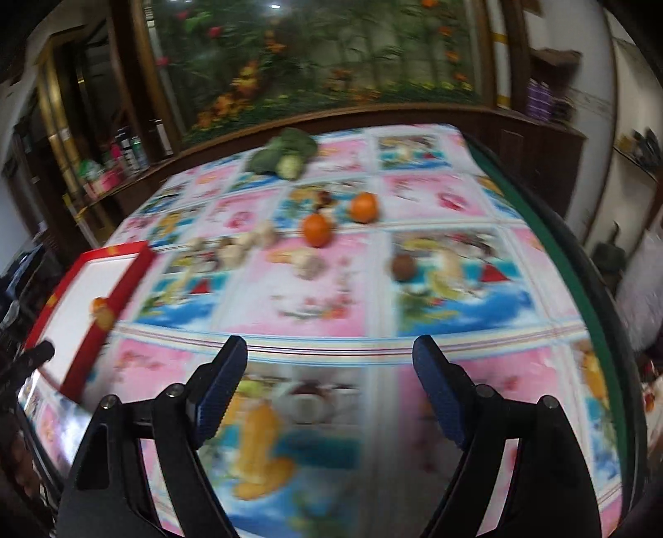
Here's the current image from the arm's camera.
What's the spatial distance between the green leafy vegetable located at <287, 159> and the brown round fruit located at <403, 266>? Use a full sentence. The actual distance between the green leafy vegetable located at <287, 159> and the brown round fruit located at <403, 266> is close to 29.4cm.
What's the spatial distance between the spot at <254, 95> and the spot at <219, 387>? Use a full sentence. The actual distance between the spot at <254, 95> and the spot at <219, 387> is close to 140.2cm.
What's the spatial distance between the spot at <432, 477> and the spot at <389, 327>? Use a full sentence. The actual distance between the spot at <432, 477> and the spot at <389, 327> is close to 11.0cm.
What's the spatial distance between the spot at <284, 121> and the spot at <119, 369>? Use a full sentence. The actual distance between the spot at <284, 121> and the spot at <119, 369> is close to 121.6cm.
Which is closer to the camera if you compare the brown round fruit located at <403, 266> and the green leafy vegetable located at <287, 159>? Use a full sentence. Weighing the brown round fruit located at <403, 266> against the green leafy vegetable located at <287, 159> for camera distance, the nearer is the brown round fruit.
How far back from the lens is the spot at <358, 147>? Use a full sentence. From the lens, the spot at <358, 147> is about 44.2cm away.
